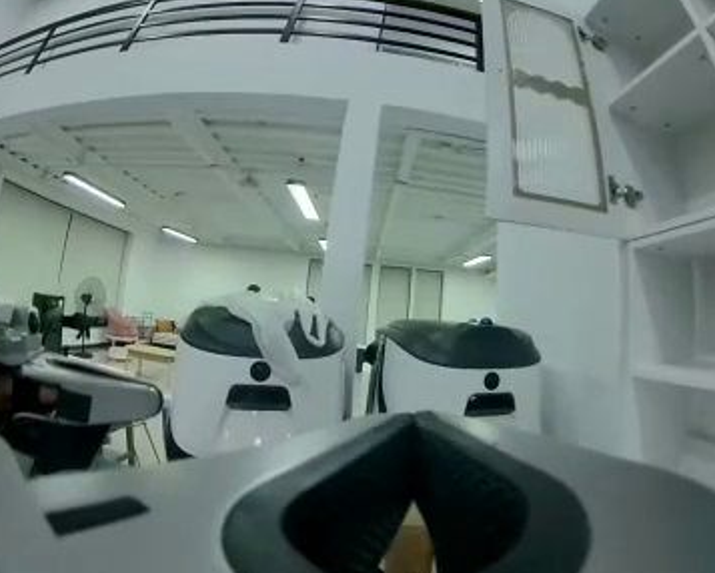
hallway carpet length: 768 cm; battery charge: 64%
Depth ordering question: the point at (x=329, y=301) in front of the point at (x=465, y=283) relative to the camera? Yes
Please tell me the depth of the cabinet door @ (x=549, y=115) as seen from the camera. [metres] Leave out the unit. 0.47
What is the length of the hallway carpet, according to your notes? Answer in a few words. 768 cm
How much distance separates the camera from the point at (x=199, y=133)? [metres] Leave out the unit. 2.47
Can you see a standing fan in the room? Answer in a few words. Yes, on the left.
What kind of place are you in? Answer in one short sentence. I am in a large, bright indoor room with white walls and an upper level with a dark railing.
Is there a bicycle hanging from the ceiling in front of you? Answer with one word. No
Tell me the distance from the viewpoint to the point at (x=529, y=63). [metres] Leave out the unit. 0.48
